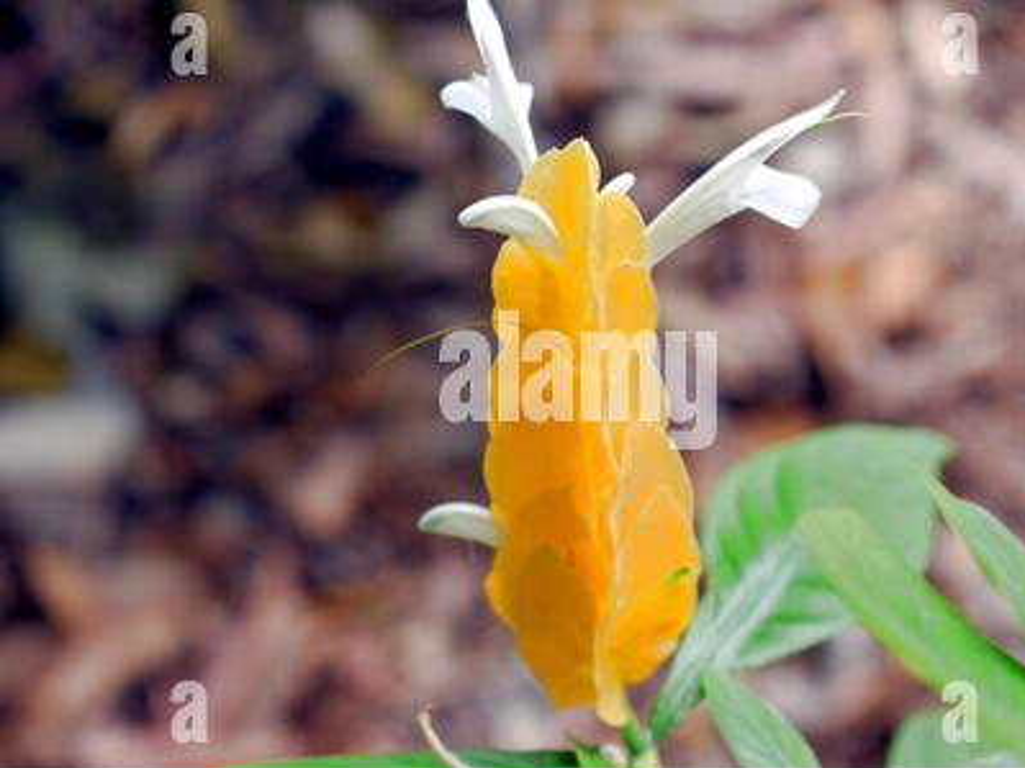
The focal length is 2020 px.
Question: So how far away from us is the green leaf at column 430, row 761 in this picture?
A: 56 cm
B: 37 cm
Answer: B

